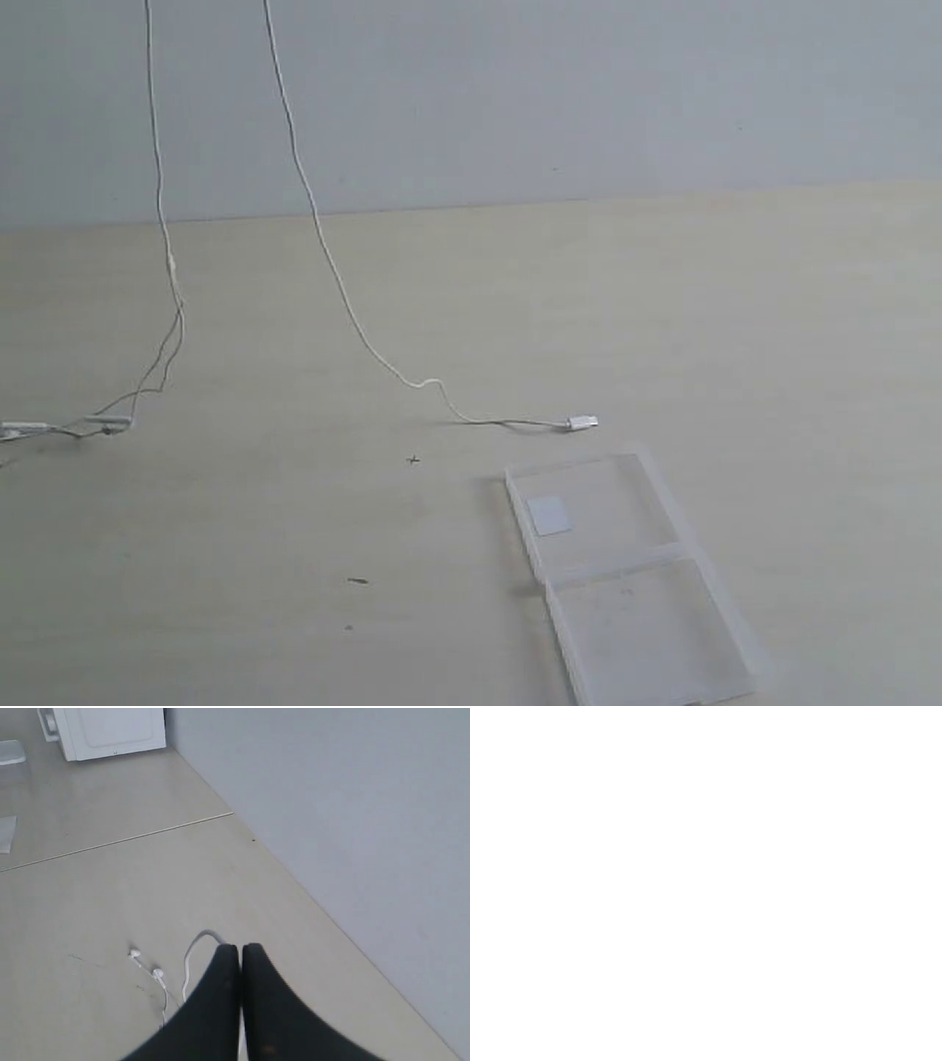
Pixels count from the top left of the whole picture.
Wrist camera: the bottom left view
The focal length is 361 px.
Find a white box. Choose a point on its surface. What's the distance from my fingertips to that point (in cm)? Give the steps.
Where the fingertips would meet: at (238, 972), depth ≈ 12.0 cm
White box: at (111, 730), depth ≈ 103.8 cm
Ahead = object depth − fingertip depth = 103.8 − 12.0 = 91.8 cm
Right of the fingertips ≈ -35.0 cm
Down from the fingertips ≈ -43.2 cm
Total distance = √(ahead² + right² + down²) = √(91.8² + (-35.0)² + (-43.2)²) = 107.3 cm
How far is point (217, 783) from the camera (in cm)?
94.3
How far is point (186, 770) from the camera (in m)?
1.046
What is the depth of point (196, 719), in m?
0.942
